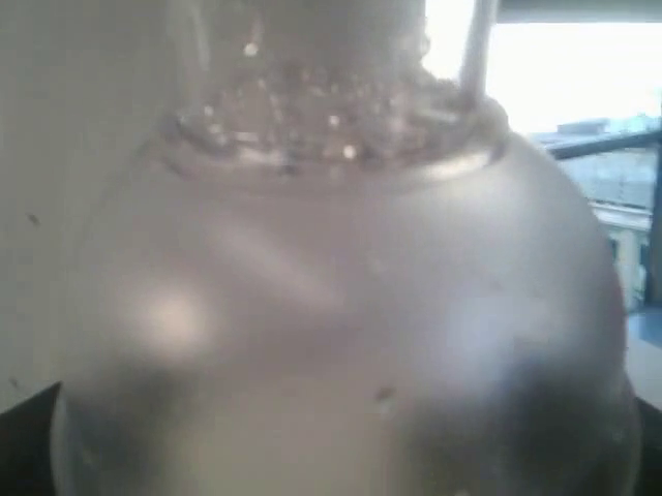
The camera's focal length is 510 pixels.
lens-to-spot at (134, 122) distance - 53 centimetres.
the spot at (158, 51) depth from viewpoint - 53 centimetres.
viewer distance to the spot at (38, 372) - 54 centimetres.
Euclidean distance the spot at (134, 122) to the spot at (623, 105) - 186 centimetres.
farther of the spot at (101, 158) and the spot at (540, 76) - The spot at (540, 76).
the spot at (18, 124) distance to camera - 48 centimetres.
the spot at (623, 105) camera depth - 186 centimetres.
